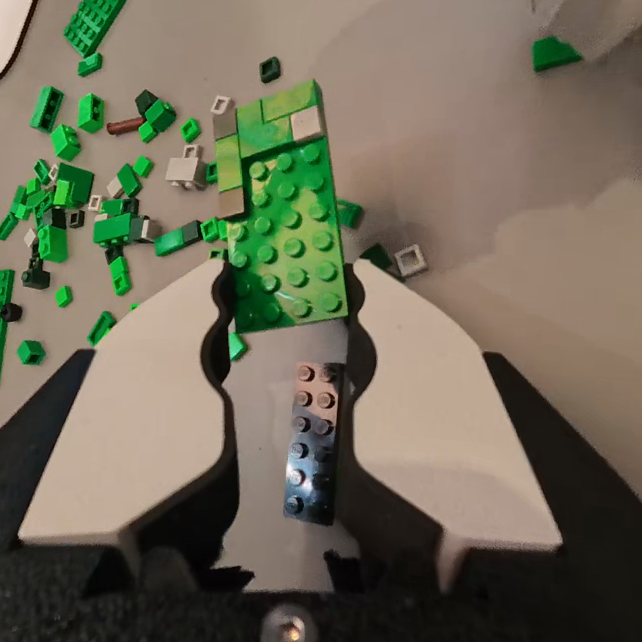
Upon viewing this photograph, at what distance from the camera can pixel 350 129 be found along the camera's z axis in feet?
0.553

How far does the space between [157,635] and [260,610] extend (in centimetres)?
1.1

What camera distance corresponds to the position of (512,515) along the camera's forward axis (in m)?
0.069

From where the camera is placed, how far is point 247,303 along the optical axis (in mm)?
128

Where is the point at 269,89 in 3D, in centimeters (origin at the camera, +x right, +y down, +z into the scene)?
(-2.2, -9.4, 18.8)

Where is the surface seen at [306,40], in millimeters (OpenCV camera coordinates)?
(-7, -111, 182)

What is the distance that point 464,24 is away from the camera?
0.155 meters

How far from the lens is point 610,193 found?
13.1 cm

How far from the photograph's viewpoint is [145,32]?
228 millimetres

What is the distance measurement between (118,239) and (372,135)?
0.395ft

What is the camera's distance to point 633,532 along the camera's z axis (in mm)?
68

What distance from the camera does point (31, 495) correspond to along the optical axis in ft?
0.213

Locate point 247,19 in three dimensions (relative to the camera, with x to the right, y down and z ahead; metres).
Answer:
(-0.033, -0.131, 0.198)

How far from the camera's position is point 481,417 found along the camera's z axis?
0.083m
